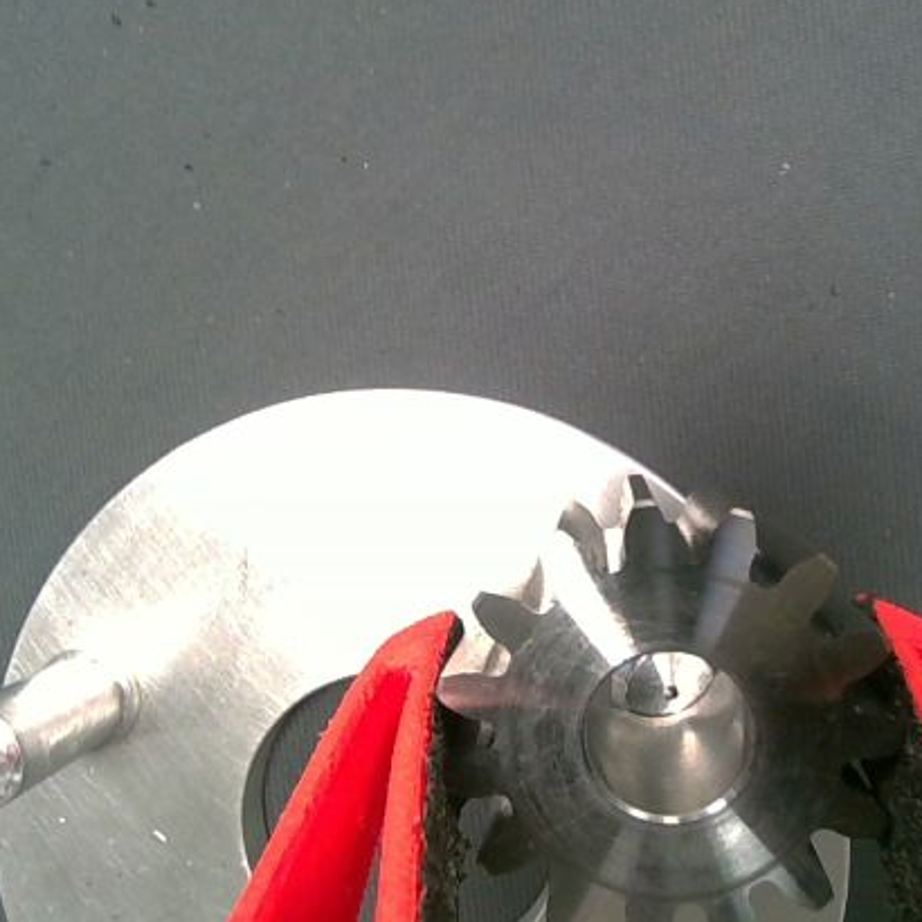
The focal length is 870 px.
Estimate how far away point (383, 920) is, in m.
0.061
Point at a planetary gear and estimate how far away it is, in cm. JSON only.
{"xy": [666, 727], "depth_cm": 7.8}
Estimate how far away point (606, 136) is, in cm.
12.9
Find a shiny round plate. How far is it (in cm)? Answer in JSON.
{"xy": [277, 534], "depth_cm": 13.0}
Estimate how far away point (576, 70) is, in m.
0.129
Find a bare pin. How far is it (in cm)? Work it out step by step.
Position in the image: (19, 731)
Edge pixels: (5, 689), (54, 772)
Apparent span = √((54 - 5)² + (772 - 689)²) = 96 px
Actual span ≈ 1.3 cm
Depth = focal length · actual span / apparent span = 870 · 1.3 / 96 = 11.8 cm
